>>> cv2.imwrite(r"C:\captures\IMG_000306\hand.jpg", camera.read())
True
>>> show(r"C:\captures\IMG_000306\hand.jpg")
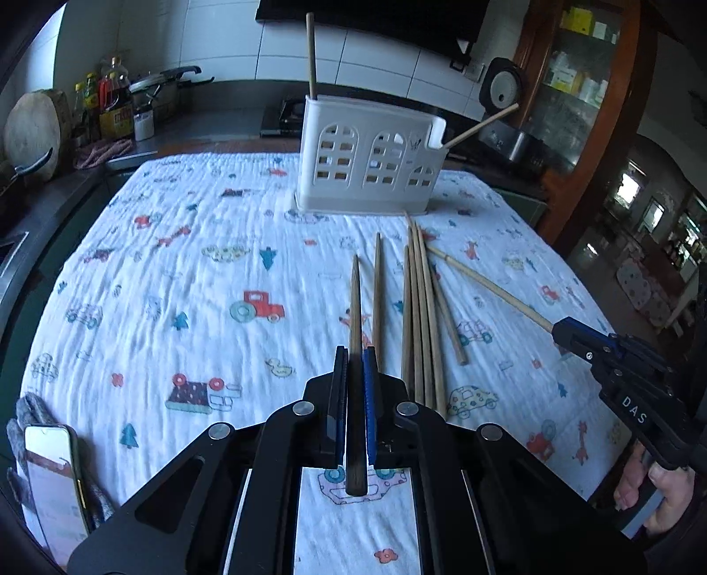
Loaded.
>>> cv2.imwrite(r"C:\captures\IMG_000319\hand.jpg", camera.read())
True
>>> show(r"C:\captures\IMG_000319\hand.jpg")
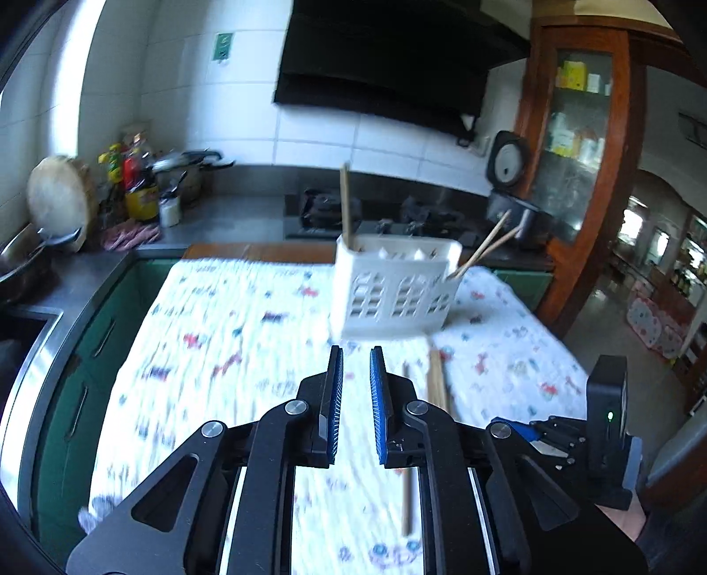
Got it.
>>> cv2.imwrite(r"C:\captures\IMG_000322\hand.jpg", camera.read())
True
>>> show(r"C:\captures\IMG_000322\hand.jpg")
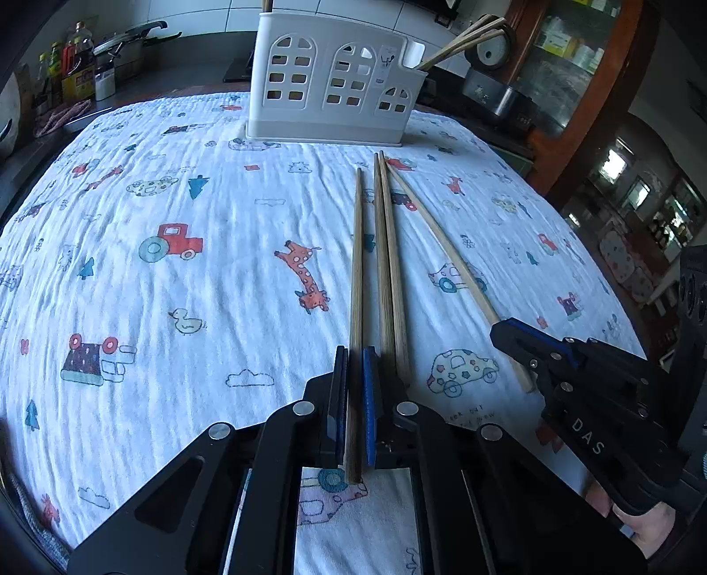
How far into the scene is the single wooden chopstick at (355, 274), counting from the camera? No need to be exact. 16 cm
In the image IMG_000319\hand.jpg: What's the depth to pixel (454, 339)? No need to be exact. 44 cm
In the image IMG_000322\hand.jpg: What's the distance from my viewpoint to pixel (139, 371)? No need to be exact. 9 cm
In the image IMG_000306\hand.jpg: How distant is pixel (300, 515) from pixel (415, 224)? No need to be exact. 33 cm
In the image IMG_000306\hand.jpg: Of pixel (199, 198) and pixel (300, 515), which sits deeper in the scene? pixel (199, 198)
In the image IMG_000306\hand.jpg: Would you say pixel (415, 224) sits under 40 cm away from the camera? yep
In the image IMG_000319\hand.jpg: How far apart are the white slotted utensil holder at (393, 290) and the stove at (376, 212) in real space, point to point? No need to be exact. 73 cm
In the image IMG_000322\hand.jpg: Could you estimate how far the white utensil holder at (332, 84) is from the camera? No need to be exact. 22 cm
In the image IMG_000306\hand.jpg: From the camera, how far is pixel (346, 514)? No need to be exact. 12 cm
